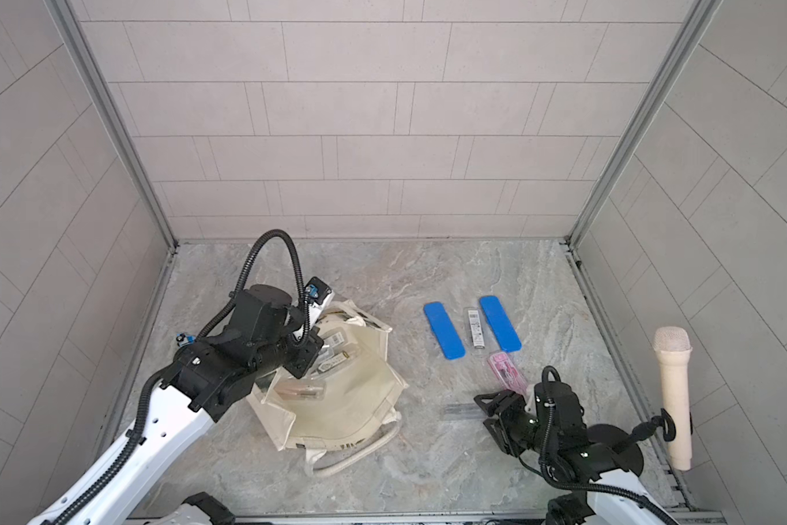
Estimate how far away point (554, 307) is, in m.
1.063
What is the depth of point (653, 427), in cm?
71.8
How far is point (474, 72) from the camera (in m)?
0.892
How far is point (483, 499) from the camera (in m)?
0.788
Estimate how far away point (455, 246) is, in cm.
120.2
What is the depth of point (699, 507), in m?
0.811
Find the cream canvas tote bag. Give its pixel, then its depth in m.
(344, 411), 0.832 m
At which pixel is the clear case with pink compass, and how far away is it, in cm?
(288, 390), 88.2 cm
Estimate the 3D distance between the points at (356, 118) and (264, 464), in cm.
76.1
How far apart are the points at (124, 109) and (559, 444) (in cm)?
107.3
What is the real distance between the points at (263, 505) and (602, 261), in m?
0.994
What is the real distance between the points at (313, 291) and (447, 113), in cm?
60.1
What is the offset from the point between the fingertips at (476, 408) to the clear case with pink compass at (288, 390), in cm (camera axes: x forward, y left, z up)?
3.2, 38.2, 2.8
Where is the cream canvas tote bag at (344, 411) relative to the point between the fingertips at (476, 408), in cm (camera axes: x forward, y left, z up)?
-1.9, 26.4, 0.0
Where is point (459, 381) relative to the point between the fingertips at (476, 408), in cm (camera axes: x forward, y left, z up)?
8.8, 1.3, 3.2
